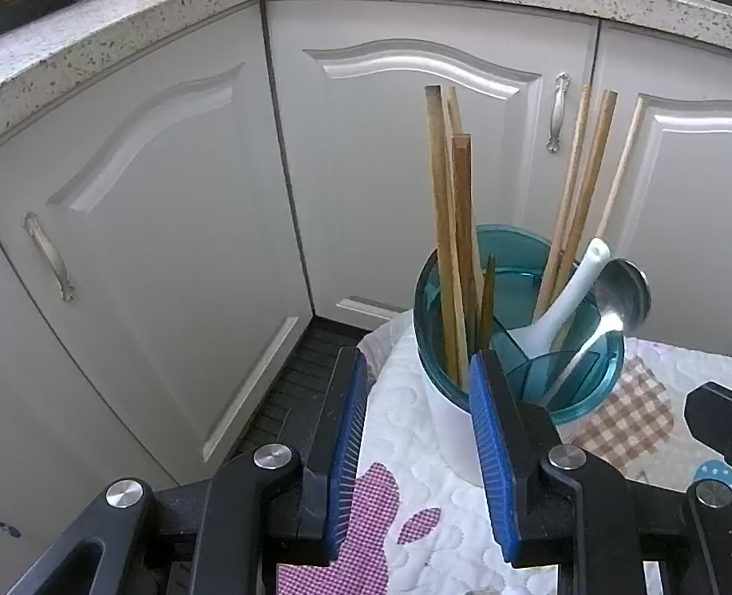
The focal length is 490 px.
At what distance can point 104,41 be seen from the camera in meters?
0.36

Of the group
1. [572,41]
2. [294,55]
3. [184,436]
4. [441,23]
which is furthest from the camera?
[184,436]

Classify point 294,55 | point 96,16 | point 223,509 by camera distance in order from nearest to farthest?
point 223,509 < point 96,16 < point 294,55

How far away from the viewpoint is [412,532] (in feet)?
0.98

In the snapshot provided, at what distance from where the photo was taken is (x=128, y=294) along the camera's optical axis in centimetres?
53.5

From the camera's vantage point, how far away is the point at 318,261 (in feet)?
3.05

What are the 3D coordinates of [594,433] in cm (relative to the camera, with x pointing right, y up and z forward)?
(17.0, -10.7, 33.6)

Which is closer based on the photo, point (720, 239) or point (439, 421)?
point (439, 421)

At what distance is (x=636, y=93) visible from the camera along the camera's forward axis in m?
0.48

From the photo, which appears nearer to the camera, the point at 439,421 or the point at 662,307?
the point at 439,421

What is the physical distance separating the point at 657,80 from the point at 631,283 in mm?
385

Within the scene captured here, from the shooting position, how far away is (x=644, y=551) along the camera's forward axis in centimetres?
6.3

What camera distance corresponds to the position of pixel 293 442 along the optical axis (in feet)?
0.30

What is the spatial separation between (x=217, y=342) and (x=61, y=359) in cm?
30.7

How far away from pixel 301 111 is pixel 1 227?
0.48m

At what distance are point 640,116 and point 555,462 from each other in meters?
0.56

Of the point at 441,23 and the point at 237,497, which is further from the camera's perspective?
the point at 441,23

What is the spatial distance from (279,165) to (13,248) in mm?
486

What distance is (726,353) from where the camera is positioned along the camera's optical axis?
0.69 m

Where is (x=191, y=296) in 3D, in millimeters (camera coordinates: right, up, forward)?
(-243, -2, 657)

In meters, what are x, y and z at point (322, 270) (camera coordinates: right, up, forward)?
(-0.085, 0.052, 0.947)

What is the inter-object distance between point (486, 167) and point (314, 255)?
39.5 centimetres

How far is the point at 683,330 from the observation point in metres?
0.69
